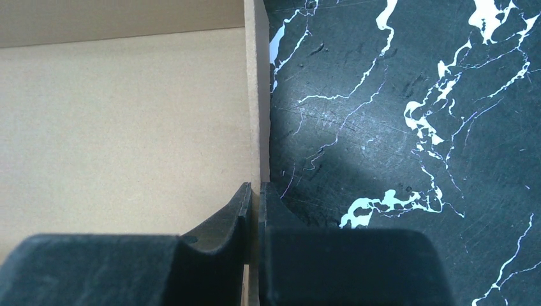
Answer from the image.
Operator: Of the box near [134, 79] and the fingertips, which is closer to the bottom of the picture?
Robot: the fingertips
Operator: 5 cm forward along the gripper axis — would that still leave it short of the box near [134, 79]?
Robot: yes
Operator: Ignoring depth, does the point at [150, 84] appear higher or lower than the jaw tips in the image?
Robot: higher
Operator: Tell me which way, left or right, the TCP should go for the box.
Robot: left
